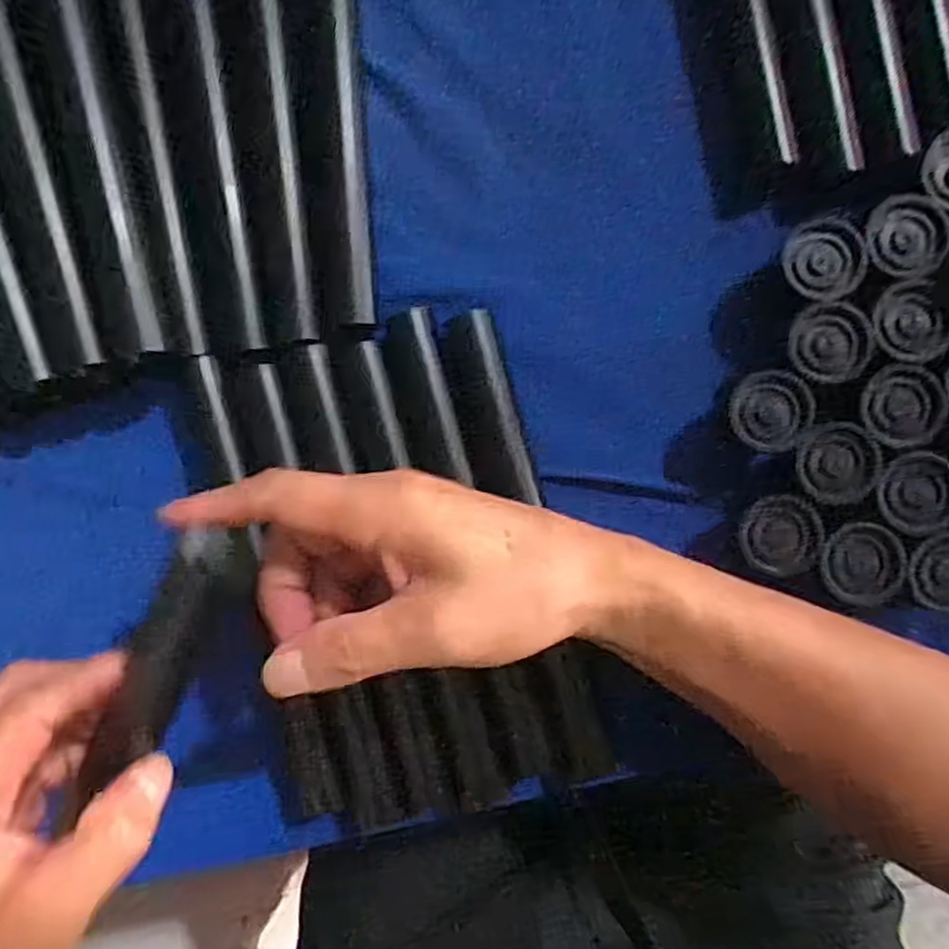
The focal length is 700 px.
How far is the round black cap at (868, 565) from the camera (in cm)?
29.7
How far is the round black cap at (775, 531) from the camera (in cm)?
30.2
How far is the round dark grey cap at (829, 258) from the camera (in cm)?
30.0
